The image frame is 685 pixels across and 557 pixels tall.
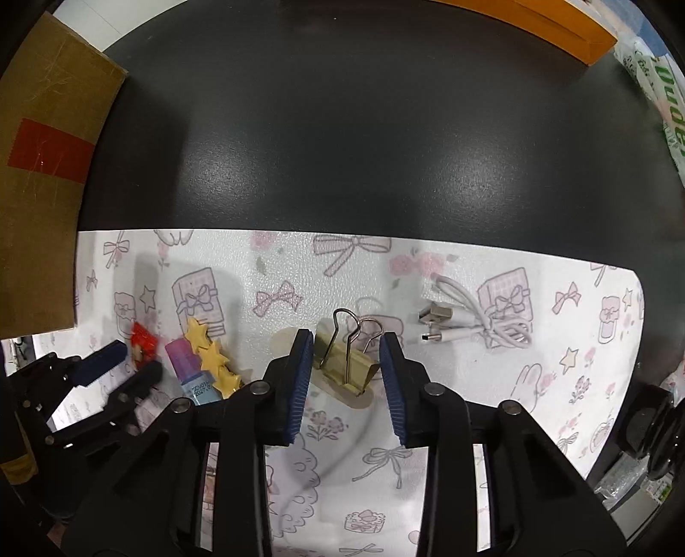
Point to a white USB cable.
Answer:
[479, 325]

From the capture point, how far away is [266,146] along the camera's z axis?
0.144 meters

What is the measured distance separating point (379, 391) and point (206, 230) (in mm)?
142

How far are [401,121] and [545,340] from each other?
0.166 m

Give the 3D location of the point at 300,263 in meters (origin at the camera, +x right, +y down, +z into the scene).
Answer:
(-0.023, -0.004, 0.142)

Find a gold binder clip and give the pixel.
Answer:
(346,368)

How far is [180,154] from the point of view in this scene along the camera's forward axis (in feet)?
0.491

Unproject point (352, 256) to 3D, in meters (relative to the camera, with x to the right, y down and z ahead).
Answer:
(0.005, -0.008, 0.140)

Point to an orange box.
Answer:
(556, 25)

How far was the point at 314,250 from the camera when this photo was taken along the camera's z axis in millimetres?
142

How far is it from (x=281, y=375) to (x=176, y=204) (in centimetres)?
13.9

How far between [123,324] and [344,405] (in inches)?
7.16

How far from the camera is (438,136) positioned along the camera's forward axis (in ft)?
0.446

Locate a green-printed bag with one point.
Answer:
[668,107]

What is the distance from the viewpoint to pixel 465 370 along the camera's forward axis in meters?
0.135

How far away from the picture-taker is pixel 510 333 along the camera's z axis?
5.21 inches

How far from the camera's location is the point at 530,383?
131mm

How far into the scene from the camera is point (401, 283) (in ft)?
0.452
